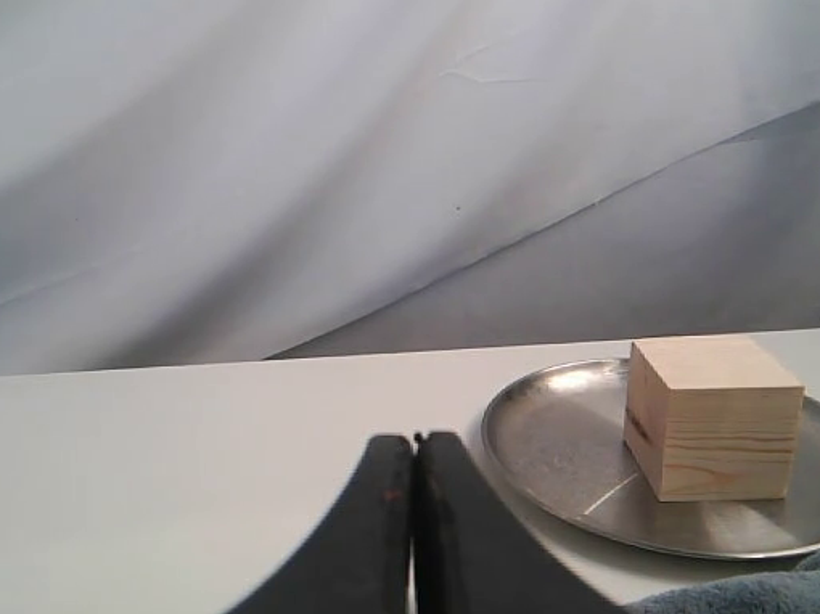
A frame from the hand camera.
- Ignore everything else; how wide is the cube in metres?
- Roughly 0.088 meters
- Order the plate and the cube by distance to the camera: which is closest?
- The cube
